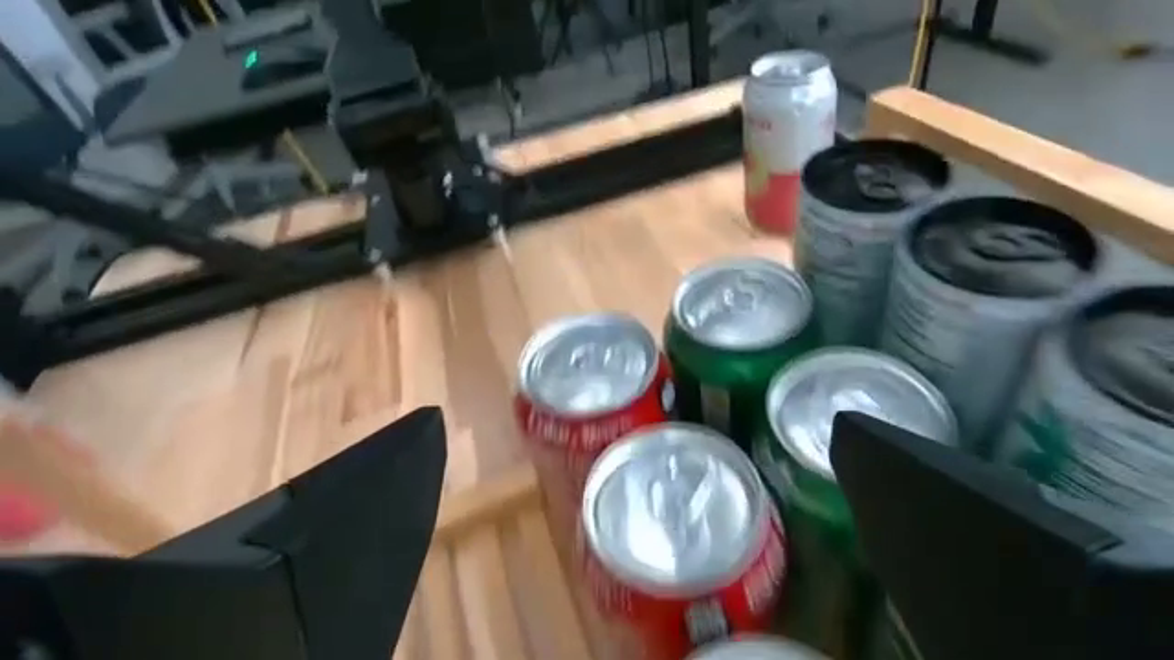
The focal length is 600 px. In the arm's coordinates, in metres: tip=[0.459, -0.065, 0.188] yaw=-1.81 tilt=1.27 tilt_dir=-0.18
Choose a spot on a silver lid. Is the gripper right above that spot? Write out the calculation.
Silver lid: at (674, 495)
Going straight down, the gripper lands at: (688, 619)
Offset right in the image ≈ 0.000 m
Offset up in the image ≈ 0.034 m
Image right, in the arm's axes = (cos(yaw), sin(yaw)) = (cos(-1.81), sin(-1.81)) = (-0.237, -0.972)
Image up, in the arm's axes = (-sin(yaw), cos(yaw)) = (0.972, -0.237)
Move = offset right × image right + offset up × image up = 0.000 × (-0.237, -0.972) + 0.034 × (0.972, -0.237) = (0.033, -0.008) m
New position = tip + move = (0.459, -0.065) + (0.033, -0.008) = (0.492, -0.073) m
Length of the move = √(0.033² + (-0.008)²) = 0.034 m
Lined up (within 0.02 m)? 0.034 ≥ 0.02, so no
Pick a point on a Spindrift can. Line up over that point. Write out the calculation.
Spindrift can: at (996, 255)
Going straight down, the gripper lands at: (688, 619)
Offset right in the image ≈ 0.108 m
Offset up in the image ≈ 0.083 m
Image right, in the arm's axes = (cos(yaw), sin(yaw)) = (cos(-1.81), sin(-1.81)) = (-0.237, -0.972)
Image up, in the arm's axes = (-sin(yaw), cos(yaw)) = (0.972, -0.237)
Move = offset right × image right + offset up × image up = 0.108 × (-0.237, -0.972) + 0.083 × (0.972, -0.237) = (0.055, -0.125) m
New position = tip + move = (0.459, -0.065) + (0.055, -0.125) = (0.514, -0.190) m
Length of the move = √(0.055² + (-0.125)²) = 0.137 m
Lined up to begin with (within 0.02 m)? 0.137 ≥ 0.02, so no
